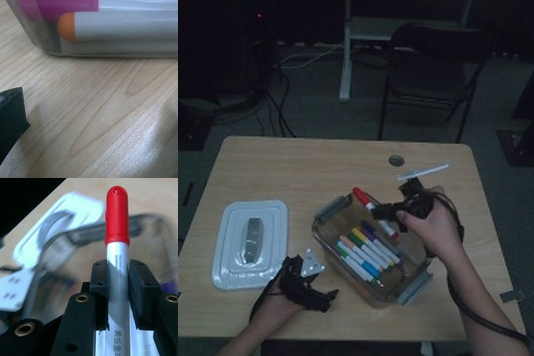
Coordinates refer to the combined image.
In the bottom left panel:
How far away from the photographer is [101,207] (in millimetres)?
394

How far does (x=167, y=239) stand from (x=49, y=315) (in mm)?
255

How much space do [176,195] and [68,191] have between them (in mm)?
300

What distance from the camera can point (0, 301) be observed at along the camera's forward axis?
20.9 cm

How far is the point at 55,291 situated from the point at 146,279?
279 millimetres

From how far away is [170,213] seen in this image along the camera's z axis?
30.6cm

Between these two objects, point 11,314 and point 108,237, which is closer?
point 108,237

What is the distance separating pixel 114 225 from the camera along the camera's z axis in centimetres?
12.0

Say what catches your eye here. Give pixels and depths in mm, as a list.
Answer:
- red cap [116, 214]: 122 mm

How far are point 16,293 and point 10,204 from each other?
0.648m

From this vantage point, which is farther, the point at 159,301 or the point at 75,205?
the point at 75,205

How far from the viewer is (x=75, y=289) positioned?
1.052 feet

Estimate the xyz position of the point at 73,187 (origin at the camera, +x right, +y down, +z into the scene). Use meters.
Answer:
(-0.044, -0.234, 0.481)

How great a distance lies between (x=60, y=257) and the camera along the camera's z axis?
23.0 centimetres

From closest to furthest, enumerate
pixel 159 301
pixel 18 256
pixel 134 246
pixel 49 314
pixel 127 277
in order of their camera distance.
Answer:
pixel 159 301 < pixel 127 277 < pixel 134 246 < pixel 49 314 < pixel 18 256

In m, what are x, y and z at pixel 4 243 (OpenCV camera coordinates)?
(-0.249, -0.070, 0.499)

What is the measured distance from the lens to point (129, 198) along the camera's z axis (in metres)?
0.370

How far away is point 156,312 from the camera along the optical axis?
0.218ft
